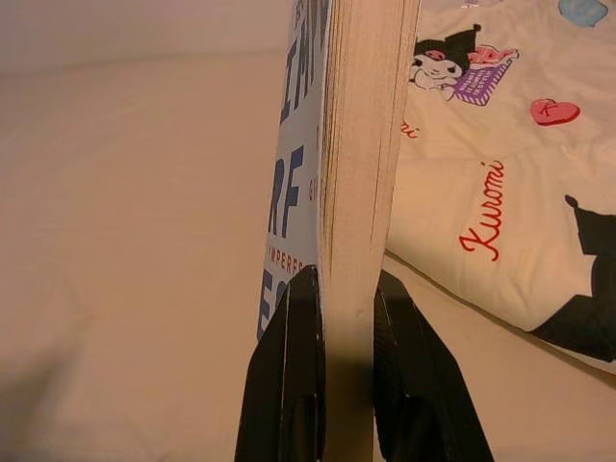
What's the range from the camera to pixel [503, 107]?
roughly 68.6 cm

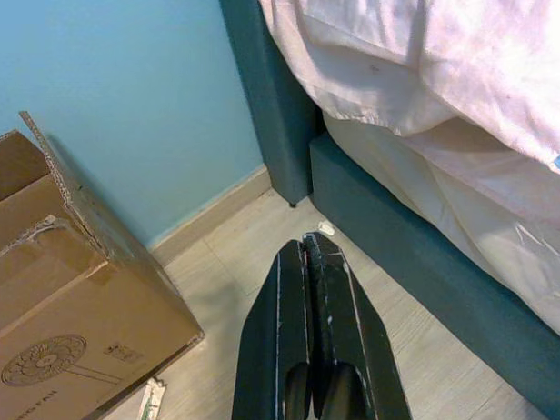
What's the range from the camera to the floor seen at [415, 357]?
roughly 63.0 cm

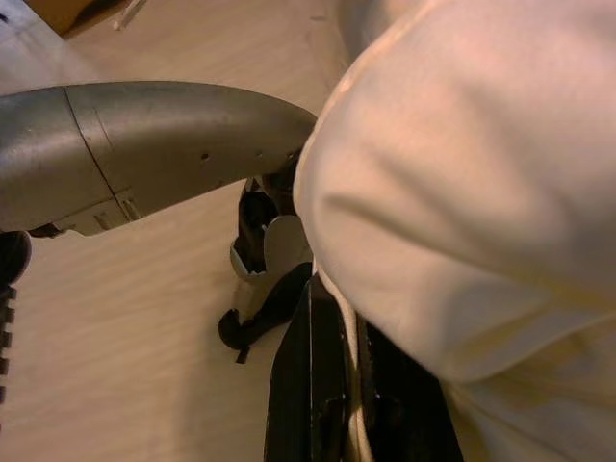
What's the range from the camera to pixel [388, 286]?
roughly 6.7 cm

